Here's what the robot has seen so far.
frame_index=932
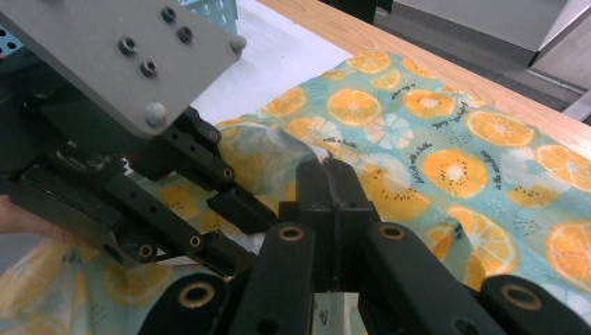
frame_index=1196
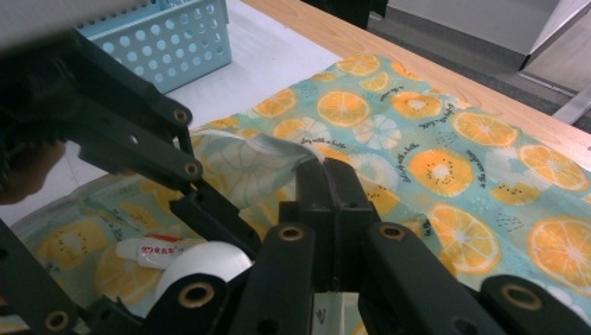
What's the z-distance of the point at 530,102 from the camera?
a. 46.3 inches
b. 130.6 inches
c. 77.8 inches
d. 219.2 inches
a
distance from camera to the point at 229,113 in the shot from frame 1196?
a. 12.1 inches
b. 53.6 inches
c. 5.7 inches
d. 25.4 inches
a
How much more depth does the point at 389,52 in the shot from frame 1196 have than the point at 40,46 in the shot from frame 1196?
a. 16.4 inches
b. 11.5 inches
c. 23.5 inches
b
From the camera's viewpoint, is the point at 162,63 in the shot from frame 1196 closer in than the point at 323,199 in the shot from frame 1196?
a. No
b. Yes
a
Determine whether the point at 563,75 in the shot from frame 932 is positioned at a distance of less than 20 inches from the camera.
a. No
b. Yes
a
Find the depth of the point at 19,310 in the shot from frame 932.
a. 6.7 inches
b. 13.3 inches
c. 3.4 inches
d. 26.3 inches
a
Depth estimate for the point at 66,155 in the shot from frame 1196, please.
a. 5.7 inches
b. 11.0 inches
b
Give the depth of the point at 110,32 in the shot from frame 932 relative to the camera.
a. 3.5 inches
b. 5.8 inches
a
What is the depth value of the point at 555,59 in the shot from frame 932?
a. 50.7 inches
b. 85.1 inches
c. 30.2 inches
a
